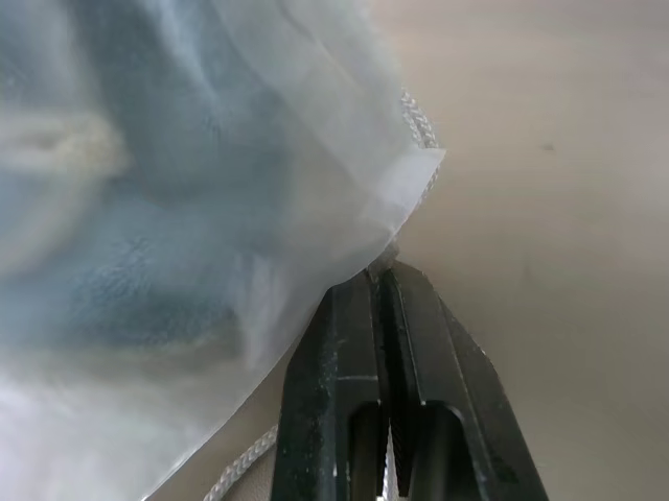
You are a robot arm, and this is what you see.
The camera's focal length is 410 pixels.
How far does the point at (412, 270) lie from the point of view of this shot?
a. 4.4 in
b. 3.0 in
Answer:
b
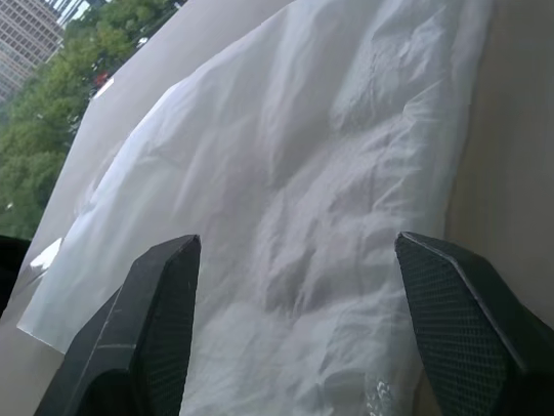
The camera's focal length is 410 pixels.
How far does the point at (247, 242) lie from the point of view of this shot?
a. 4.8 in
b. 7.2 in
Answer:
b
